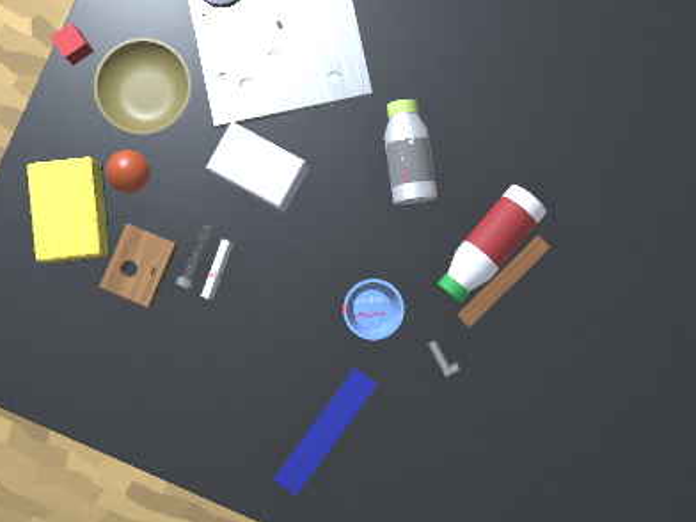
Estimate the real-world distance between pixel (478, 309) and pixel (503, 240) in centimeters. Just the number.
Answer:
7.7
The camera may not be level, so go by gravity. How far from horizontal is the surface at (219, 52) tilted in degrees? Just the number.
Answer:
0
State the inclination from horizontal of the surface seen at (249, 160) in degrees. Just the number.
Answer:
0
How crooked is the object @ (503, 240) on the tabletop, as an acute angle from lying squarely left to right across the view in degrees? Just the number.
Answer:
50
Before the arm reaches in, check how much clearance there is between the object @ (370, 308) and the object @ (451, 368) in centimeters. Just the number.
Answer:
4.3
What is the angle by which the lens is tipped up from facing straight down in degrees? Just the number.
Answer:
3
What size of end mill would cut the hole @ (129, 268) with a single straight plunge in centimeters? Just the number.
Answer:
1.7
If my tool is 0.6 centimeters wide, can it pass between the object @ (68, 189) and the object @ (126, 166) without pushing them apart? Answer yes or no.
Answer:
Yes
